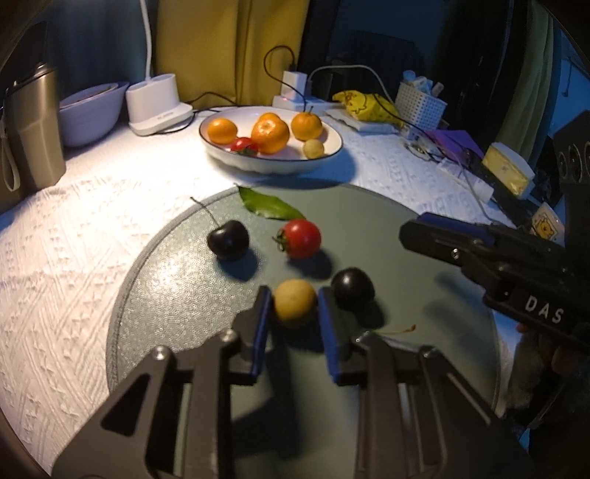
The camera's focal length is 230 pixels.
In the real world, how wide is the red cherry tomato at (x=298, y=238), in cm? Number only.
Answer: 2.7
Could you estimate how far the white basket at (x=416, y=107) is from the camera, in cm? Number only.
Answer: 39.3
